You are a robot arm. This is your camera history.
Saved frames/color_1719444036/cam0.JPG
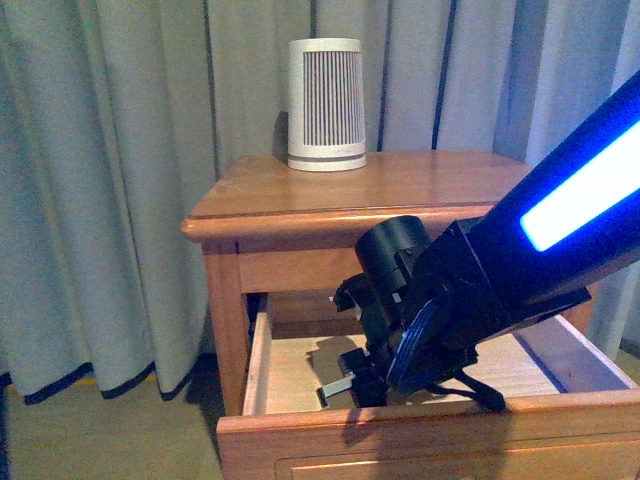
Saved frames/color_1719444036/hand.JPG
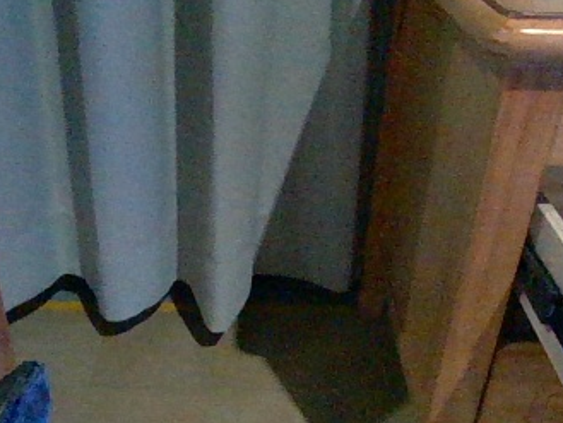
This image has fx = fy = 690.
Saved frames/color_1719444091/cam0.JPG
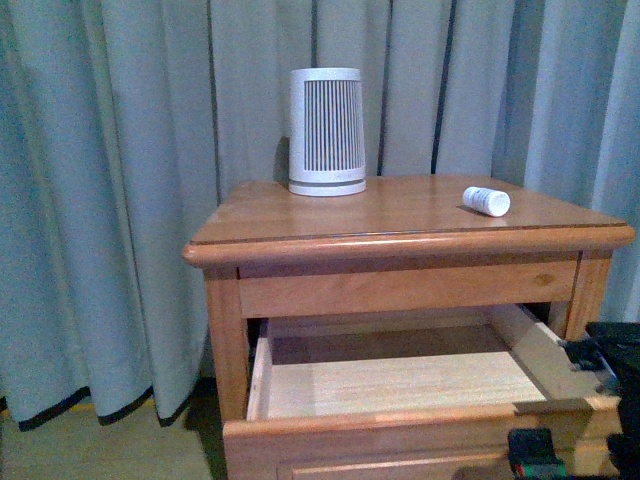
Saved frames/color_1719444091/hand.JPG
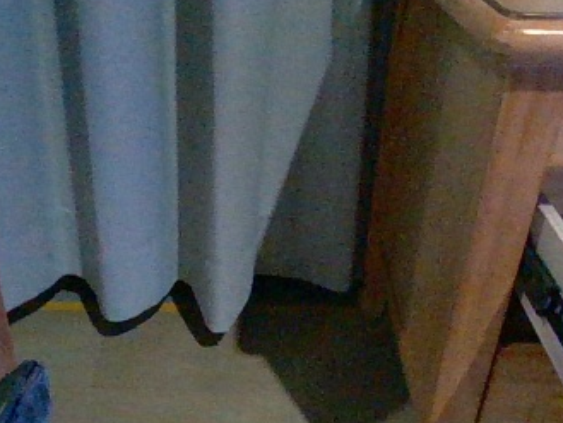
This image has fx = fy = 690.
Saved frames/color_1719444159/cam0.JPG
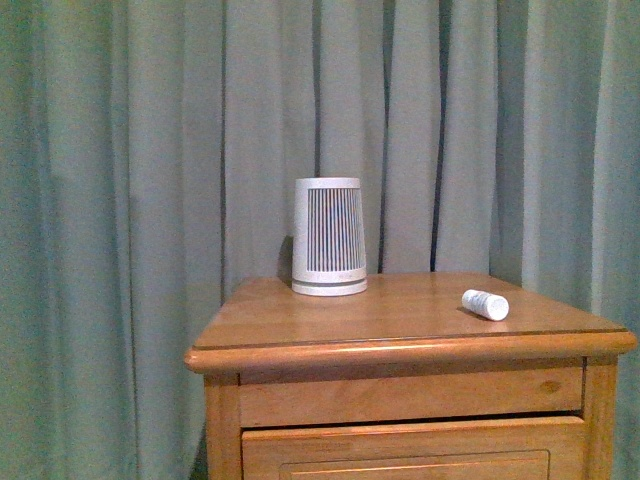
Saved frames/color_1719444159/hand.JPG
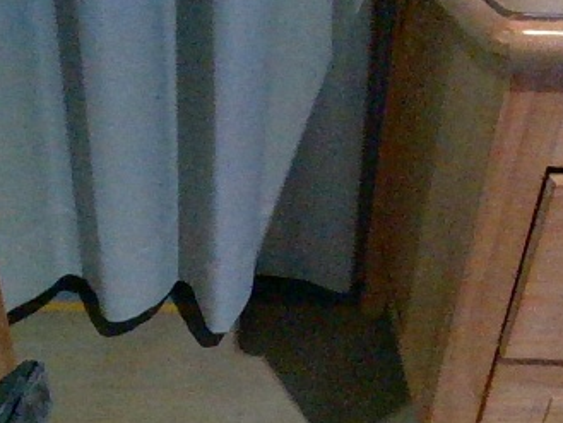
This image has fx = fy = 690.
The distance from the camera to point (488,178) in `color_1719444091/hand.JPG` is 43.0 centimeters.
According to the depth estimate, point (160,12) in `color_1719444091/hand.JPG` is 70.4 centimeters from the camera.
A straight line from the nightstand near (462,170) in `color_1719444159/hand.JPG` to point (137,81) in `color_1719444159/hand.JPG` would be 38.0 centimeters long.
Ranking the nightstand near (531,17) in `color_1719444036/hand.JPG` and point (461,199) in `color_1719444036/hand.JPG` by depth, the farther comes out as point (461,199) in `color_1719444036/hand.JPG`.
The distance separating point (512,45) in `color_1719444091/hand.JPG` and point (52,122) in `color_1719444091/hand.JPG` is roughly 56.8 centimeters.
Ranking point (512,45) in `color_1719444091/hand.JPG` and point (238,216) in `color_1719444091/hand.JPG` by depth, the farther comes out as point (238,216) in `color_1719444091/hand.JPG`.
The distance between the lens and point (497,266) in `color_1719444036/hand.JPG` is 46.1 centimeters.
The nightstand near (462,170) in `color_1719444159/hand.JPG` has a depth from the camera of 47.9 centimeters.
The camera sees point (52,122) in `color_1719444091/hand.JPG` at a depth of 79.1 centimeters.
